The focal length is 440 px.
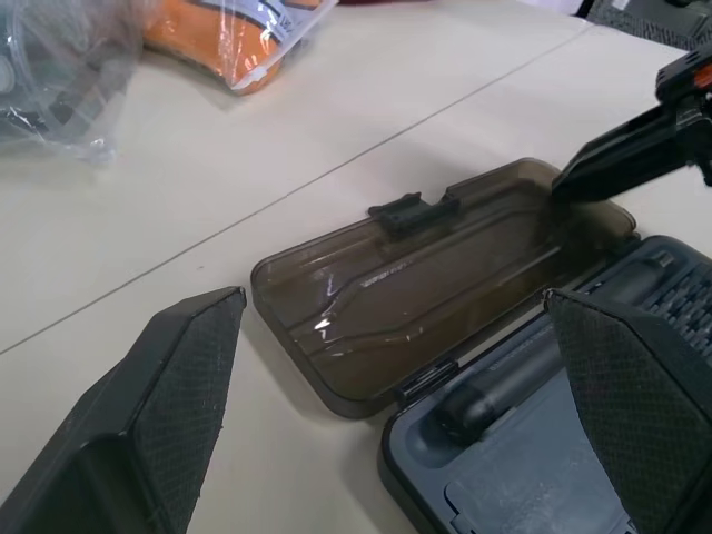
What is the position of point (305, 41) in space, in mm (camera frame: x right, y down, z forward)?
(-51, -221, 421)

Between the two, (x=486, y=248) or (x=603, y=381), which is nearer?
(x=603, y=381)

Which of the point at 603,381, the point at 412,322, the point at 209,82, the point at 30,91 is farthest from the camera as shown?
the point at 209,82

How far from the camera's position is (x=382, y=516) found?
138mm

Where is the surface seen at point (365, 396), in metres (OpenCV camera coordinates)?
(0.003, 0.046, 0.160)

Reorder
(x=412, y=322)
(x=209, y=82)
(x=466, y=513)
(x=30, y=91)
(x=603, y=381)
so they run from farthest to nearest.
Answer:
(x=209, y=82) > (x=30, y=91) > (x=412, y=322) > (x=466, y=513) > (x=603, y=381)

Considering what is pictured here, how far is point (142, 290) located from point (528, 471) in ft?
0.556

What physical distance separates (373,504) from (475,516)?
0.106ft

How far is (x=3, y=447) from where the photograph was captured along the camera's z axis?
0.461 ft

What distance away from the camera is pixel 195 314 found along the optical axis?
7.5 cm

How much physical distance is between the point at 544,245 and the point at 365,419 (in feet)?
0.449

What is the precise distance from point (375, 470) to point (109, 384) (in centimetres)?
11.0

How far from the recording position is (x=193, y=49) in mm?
324

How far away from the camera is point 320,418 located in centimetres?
16.0

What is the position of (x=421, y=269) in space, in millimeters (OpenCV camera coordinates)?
(30, 0, 209)

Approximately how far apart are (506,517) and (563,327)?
0.234ft

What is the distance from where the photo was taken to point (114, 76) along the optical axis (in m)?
0.306

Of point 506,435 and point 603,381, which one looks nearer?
point 603,381

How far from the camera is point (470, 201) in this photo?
25.2cm

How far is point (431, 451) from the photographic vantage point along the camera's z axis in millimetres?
141

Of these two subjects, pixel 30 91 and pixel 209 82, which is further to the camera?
pixel 209 82

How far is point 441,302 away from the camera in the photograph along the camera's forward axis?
0.196 m

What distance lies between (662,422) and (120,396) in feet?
0.252
